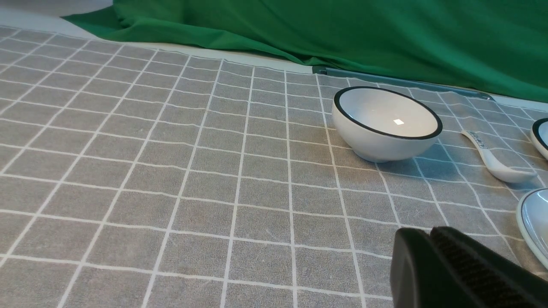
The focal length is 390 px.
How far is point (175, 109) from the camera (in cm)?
44.1
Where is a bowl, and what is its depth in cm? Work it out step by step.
Pixel: (387, 137)
Edge pixels: (332, 117), (437, 136)
Apparent size = sqrt((437 - 332)^2 + (136 - 117)^2) = 107 px
True size ≈ 10.4 cm
Depth = focal length * true size / apparent size = 390 * 10.4 / 107 = 37.9 cm
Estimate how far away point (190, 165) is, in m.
0.362
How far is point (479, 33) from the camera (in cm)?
61.1
